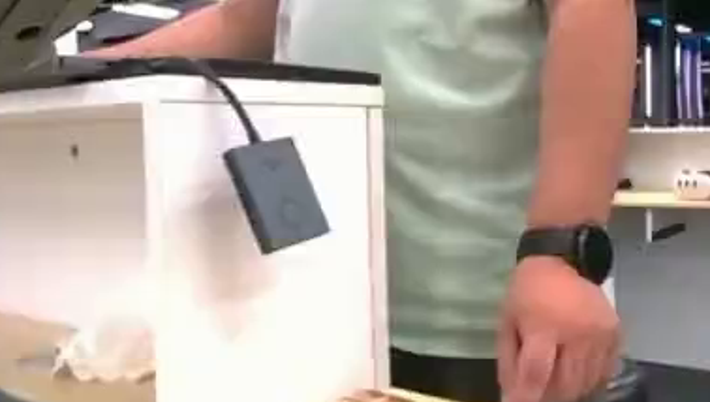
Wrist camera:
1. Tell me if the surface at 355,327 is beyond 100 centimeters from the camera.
nope
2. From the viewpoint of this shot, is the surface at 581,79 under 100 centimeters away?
yep
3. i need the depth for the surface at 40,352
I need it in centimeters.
Depth: 86.8 centimeters.
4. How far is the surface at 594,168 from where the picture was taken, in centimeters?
Its depth is about 61.6 centimeters.
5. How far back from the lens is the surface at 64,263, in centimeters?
The camera is 99.0 centimeters from the surface at 64,263.
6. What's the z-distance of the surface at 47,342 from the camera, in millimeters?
Estimated at 904 millimeters.
